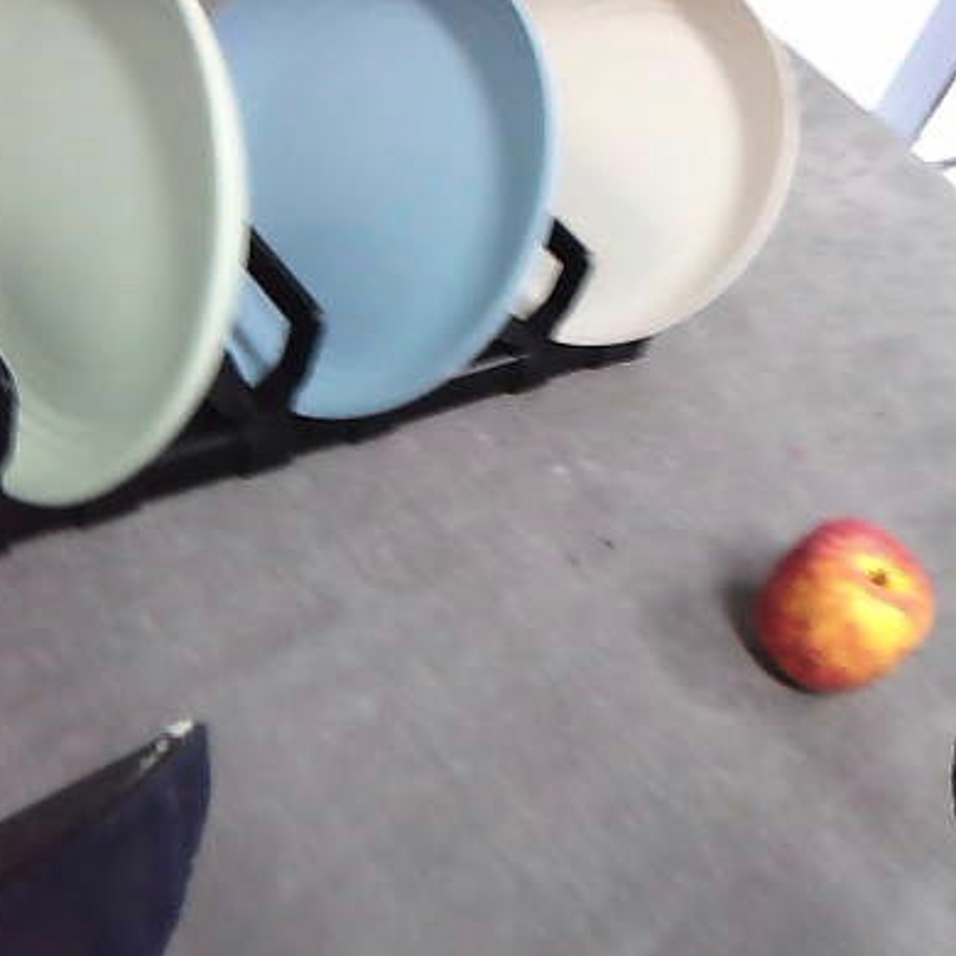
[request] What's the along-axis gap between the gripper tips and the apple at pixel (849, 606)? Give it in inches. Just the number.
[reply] 12.4
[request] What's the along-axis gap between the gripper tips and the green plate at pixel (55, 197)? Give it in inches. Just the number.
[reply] 12.0
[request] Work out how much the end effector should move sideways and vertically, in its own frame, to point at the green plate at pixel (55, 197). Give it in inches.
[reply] left 7.6; up 1.7
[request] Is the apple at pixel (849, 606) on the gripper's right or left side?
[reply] right
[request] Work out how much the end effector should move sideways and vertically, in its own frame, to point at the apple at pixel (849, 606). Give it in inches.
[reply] right 4.3; down 4.9
